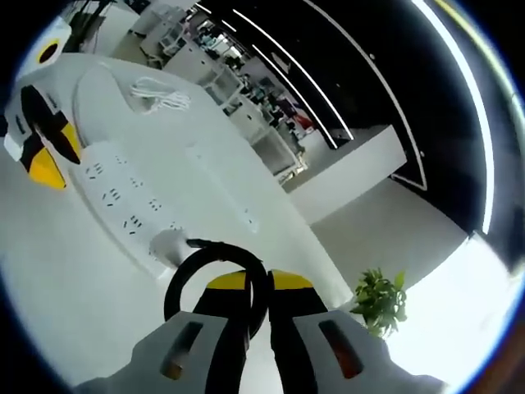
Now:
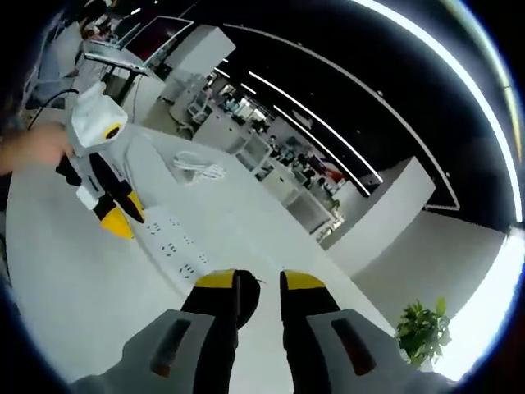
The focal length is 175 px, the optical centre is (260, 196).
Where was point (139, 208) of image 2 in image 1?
[76, 145]
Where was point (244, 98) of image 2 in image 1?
[222, 35]
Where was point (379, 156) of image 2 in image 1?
[354, 114]
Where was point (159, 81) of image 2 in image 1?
[132, 13]
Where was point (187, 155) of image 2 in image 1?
[147, 81]
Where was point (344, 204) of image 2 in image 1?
[309, 152]
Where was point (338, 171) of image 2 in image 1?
[308, 119]
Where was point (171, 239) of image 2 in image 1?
[114, 183]
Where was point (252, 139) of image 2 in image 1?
[224, 73]
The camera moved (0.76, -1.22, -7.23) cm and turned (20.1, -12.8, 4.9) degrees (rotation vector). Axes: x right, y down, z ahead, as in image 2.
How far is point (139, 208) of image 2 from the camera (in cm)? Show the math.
Same point in image 1: (76, 145)
Lens distortion: too large to triangulate
Depth: about 22.6 cm
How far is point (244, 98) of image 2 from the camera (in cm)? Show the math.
Same point in image 1: (222, 35)
Lens distortion: too large to triangulate
Depth: about 443.0 cm
